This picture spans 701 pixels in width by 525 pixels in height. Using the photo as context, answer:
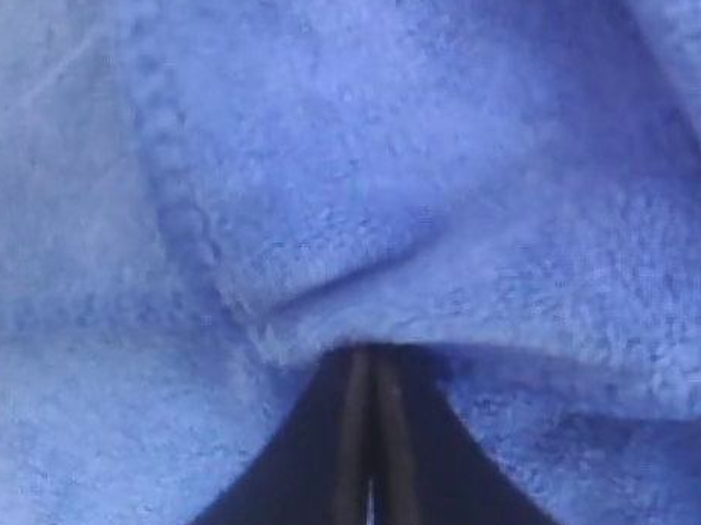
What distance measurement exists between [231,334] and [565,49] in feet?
0.202

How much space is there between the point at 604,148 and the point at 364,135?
0.107ft

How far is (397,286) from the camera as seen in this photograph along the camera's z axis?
10.3 cm

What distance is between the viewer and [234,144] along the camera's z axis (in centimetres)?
10.0

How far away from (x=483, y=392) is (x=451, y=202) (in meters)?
0.028

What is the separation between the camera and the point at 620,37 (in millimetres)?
97

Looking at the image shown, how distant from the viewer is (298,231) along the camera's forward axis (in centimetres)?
10.3

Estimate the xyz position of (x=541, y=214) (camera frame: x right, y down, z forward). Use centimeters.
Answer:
(2.6, -0.7, 10.1)

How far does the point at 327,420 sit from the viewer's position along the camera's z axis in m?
0.091

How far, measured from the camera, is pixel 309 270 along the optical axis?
104 mm

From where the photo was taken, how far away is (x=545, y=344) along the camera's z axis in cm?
9.9

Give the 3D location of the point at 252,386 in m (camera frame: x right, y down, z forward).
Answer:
(-0.014, 0.018, 0.112)

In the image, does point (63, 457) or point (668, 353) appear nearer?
point (668, 353)

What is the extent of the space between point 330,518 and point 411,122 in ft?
0.171

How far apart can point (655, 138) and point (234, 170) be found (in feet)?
0.186

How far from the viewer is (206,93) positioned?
0.326ft

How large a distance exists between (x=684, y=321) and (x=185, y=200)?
0.067 metres

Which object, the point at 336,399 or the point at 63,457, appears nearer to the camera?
the point at 336,399

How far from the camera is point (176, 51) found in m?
0.098

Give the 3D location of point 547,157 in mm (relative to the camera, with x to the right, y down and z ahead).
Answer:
(27, -14, 102)
